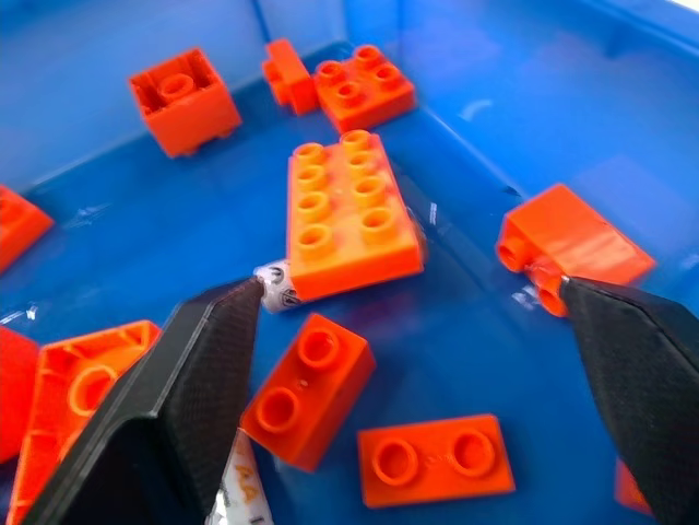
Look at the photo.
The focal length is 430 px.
What is the depth value of pixel (220, 143), in mm? Return JSON.
Answer:
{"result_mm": 188}
Does pixel (205, 108) or the large flat brick @ (348, 213) sit farther from the camera? Return JSON.
Answer:
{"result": "pixel (205, 108)"}
Camera distance of pixel (409, 45), in mm? Return JSON.
Answer:
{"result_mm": 170}
How far into the scene is pixel (130, 85), counting from the camera, in mm? Return JSON.
Answer:
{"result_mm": 177}
I need to know which is nearer the camera, pixel (372, 359) or pixel (214, 490). Return JSON.
Answer:
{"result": "pixel (214, 490)"}
I want to know how far pixel (381, 399) is from the camera. I need it in mm. Return JSON.
Answer:
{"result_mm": 117}
